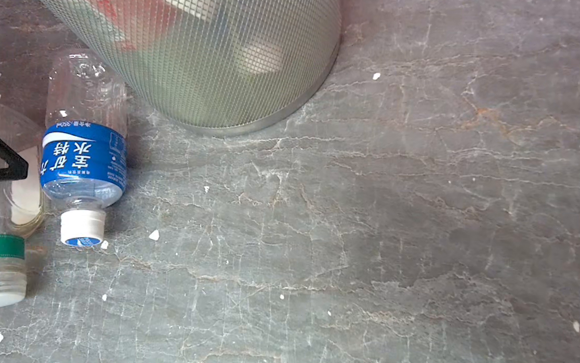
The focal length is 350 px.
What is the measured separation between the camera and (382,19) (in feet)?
1.14

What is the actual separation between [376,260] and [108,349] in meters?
0.23

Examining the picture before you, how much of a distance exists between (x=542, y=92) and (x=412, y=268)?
0.18 m

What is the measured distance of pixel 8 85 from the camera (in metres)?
0.41

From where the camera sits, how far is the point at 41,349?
0.29 metres

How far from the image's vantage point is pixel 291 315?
0.27 metres

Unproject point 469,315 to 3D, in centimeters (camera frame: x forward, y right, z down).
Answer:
(24.7, 12.7, 9.0)

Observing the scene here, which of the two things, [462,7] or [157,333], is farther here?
[462,7]

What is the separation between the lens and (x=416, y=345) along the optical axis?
0.25m

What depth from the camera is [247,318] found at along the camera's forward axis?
27.2cm

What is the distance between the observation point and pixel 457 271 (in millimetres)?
258

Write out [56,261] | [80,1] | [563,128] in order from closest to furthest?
[80,1] < [563,128] < [56,261]

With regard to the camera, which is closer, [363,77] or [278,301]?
[278,301]

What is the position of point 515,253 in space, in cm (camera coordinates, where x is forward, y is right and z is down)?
(25.5, 16.5, 4.9)

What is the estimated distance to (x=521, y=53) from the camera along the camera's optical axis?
0.31 meters

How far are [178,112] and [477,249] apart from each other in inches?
10.22

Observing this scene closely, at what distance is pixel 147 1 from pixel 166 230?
18.1cm

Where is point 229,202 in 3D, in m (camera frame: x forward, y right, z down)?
(0.309, -0.053, 0.018)

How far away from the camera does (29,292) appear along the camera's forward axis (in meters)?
0.31

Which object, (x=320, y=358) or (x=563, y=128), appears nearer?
(x=320, y=358)

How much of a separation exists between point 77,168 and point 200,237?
0.11 m

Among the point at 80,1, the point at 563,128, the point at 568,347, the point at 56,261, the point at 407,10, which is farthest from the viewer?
the point at 407,10

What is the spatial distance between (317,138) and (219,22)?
0.13m
